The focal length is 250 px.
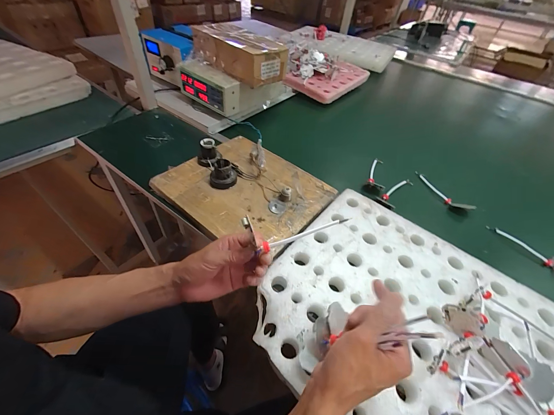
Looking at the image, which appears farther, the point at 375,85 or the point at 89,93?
the point at 375,85

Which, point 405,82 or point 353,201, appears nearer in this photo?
point 353,201

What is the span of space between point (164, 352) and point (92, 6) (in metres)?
2.228

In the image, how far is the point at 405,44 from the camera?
1.780m

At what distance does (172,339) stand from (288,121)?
2.518ft

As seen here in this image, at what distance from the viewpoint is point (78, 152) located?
5.117ft

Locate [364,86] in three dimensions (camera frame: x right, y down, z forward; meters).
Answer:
(0.409, -0.564, 1.159)

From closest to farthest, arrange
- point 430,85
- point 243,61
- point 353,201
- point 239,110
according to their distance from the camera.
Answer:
point 353,201
point 243,61
point 239,110
point 430,85

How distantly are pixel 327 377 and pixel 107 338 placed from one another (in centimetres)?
54.0

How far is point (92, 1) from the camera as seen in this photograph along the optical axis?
1.617 metres

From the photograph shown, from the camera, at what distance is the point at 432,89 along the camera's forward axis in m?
1.514

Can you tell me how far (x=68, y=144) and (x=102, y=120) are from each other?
0.152m

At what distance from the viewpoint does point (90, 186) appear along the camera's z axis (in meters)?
1.419

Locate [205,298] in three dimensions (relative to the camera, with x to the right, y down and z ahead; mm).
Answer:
(-100, 126, 344)

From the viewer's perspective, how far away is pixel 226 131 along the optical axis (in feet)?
2.392

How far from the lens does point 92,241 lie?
1.336 meters

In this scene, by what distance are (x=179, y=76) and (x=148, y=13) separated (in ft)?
4.963

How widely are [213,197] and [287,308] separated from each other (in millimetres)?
280

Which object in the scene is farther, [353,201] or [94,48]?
[94,48]

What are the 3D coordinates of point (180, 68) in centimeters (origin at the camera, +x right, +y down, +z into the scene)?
(-28.0, -40.4, 72.1)

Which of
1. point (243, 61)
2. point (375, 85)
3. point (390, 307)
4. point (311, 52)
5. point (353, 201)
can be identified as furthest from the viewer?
point (375, 85)

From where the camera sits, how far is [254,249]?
0.298 meters

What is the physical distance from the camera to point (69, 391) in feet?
0.994
